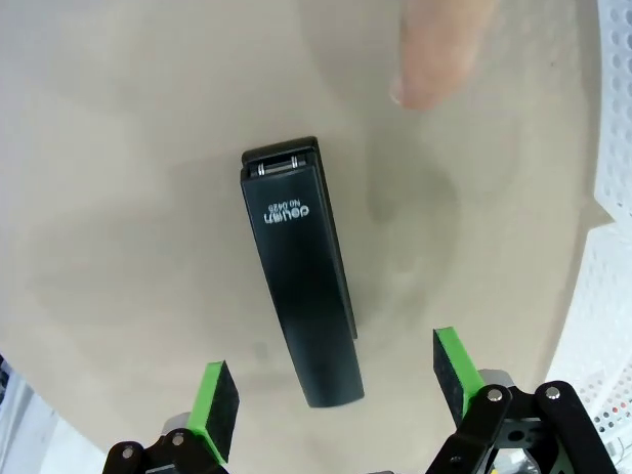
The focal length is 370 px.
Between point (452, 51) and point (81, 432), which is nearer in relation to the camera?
point (452, 51)

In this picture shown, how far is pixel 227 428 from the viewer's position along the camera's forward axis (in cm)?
12.0

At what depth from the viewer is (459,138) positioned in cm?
15.7

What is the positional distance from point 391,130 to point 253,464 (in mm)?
313

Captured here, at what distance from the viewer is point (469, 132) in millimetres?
155

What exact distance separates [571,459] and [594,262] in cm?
16.8

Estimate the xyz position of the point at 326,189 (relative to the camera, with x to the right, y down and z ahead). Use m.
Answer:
(0.004, -0.021, 0.163)

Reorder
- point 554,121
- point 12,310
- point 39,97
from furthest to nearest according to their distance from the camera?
point 12,310 > point 554,121 > point 39,97

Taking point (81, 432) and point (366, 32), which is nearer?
point (366, 32)

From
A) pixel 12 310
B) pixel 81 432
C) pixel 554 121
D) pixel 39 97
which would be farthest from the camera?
pixel 81 432

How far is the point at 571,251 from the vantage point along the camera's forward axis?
0.20 m

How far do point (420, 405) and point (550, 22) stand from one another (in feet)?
0.90

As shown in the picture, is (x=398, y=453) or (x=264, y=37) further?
(x=398, y=453)

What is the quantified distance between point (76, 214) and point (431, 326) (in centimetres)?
21.1

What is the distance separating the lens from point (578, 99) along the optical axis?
146mm

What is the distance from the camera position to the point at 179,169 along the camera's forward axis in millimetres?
155

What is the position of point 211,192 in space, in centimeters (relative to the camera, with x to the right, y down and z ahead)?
(-4.7, -2.0, 16.2)

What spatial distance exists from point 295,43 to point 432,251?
0.399 feet

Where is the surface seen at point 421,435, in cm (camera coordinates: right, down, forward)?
(9.5, 17.9, 29.4)

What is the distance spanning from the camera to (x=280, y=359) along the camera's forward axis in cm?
22.2

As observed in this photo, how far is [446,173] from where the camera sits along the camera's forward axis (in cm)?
16.5

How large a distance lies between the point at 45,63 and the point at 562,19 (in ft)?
0.78

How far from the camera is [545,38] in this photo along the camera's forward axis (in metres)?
0.13
